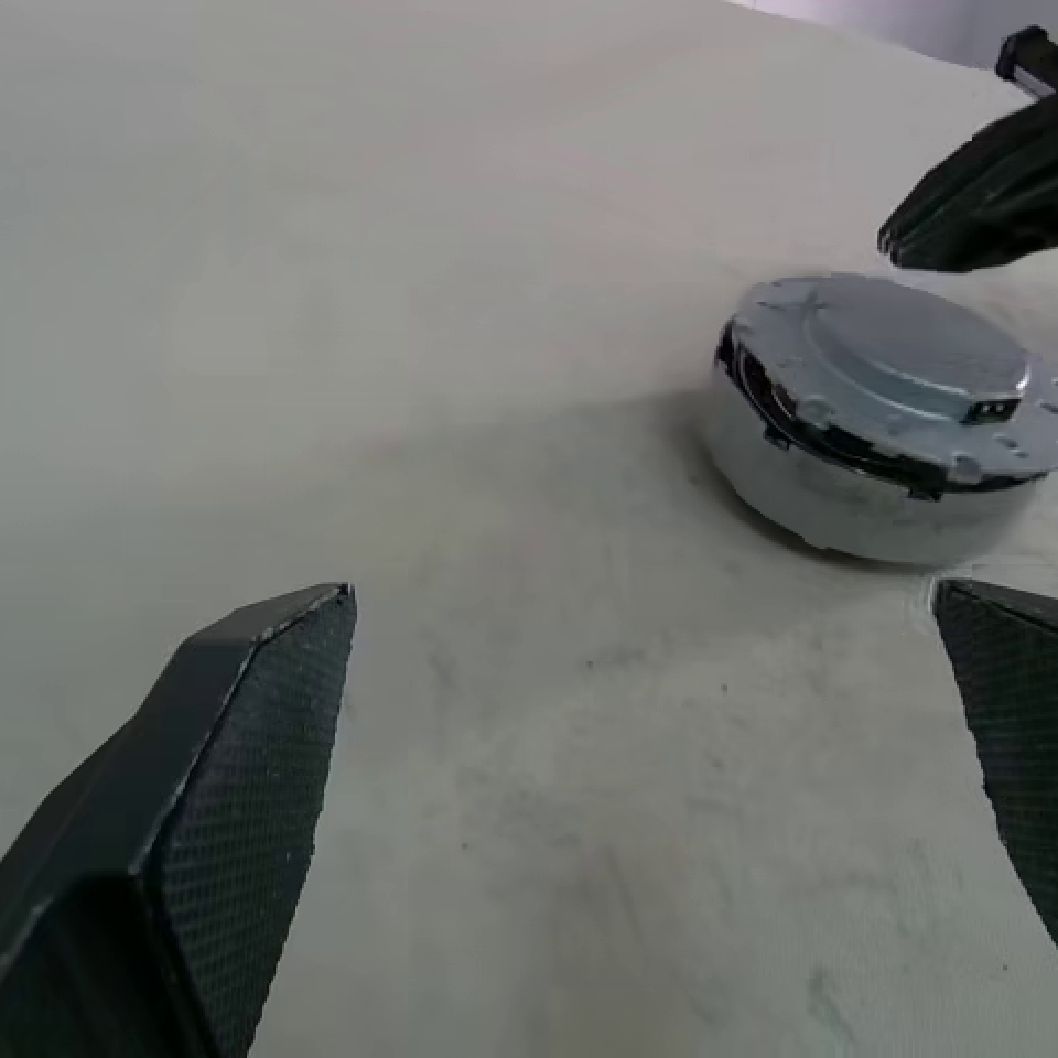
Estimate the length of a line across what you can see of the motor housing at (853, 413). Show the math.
True size ~ 8.6 cm
Edges: (712, 363), (1042, 481)
Apparent size = sqrt((1042 - 712)**2 + (481 - 363)**2) = 350 px
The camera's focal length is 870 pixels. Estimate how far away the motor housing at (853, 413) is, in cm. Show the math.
Distance = focal length * true size / apparent size = 870 * 8.6 / 350 = 21.4 cm
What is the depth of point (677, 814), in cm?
17.3
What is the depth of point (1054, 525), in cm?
25.7
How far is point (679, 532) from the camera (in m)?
0.232
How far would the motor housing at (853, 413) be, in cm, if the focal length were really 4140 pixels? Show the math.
Distance = focal length * true size / apparent size = 4140 * 8.6 / 350 = 101.7 cm
